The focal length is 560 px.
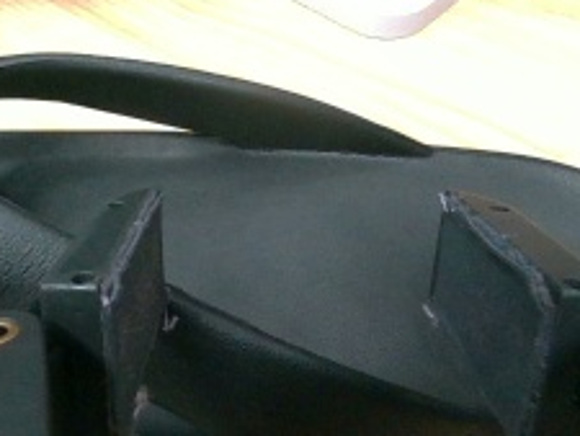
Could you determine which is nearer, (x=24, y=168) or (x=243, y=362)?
(x=243, y=362)

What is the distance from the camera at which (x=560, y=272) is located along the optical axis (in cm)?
7.5

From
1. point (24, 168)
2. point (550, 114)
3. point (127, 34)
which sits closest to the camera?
point (24, 168)

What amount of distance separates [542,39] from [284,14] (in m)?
0.111

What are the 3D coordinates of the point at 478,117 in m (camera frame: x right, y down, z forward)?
(0.071, -0.038, 0.218)

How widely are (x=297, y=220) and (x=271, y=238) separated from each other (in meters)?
0.010

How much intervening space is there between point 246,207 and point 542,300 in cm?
11.1

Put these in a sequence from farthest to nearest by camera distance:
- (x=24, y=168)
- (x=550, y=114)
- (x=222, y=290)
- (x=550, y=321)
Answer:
(x=550, y=114) → (x=24, y=168) → (x=222, y=290) → (x=550, y=321)

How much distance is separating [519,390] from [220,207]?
0.112 m

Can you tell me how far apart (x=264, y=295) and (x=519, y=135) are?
0.122 meters

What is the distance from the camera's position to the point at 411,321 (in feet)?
0.476

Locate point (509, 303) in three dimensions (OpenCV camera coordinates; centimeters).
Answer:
(3.1, 1.2, 8.2)

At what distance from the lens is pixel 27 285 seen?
0.086 m

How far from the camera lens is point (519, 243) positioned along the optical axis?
0.275 feet

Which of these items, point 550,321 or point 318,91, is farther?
point 318,91

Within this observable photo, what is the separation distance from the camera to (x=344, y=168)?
0.612 ft

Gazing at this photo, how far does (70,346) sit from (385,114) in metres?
0.171

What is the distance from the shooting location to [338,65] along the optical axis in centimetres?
23.3

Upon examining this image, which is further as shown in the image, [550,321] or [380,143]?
[380,143]

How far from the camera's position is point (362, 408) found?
0.094 m

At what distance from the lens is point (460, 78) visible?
9.08 inches

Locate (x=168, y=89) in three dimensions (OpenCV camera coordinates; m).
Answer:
(-0.038, -0.041, 0.174)

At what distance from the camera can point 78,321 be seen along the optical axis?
0.066 meters
